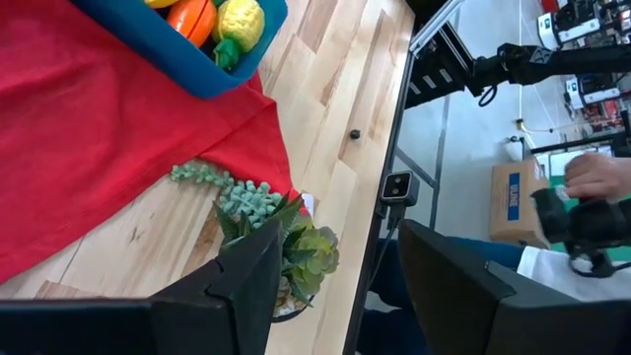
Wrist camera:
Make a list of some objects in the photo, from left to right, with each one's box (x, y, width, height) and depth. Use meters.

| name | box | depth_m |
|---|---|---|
| red cloth | [0, 0, 292, 282] | 0.251 |
| blue plastic bin | [71, 0, 217, 98] | 0.251 |
| green succulent plant | [170, 164, 112, 64] | 0.282 |
| yellow toy pineapple | [212, 0, 53, 69] | 0.314 |
| green succulent plant | [282, 227, 57, 78] | 0.251 |
| small black camera | [381, 171, 39, 36] | 0.466 |
| cardboard box | [490, 159, 60, 89] | 2.868 |

